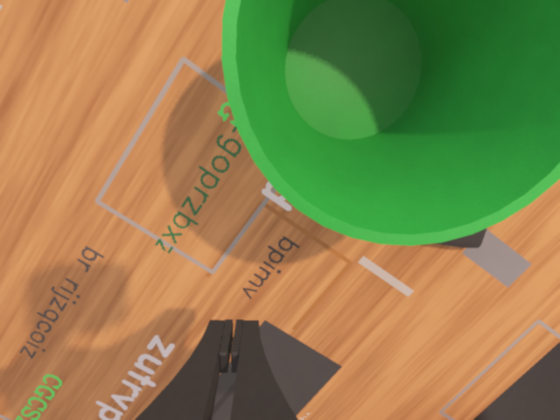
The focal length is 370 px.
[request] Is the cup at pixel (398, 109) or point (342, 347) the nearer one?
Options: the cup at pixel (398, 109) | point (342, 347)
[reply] the cup at pixel (398, 109)
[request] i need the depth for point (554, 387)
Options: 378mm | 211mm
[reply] 211mm
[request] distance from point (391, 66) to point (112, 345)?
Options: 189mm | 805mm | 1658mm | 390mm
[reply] 189mm
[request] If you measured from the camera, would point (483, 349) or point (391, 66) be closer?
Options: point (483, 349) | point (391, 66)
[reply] point (391, 66)
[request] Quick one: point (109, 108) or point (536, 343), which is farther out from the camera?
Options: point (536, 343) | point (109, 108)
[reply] point (536, 343)
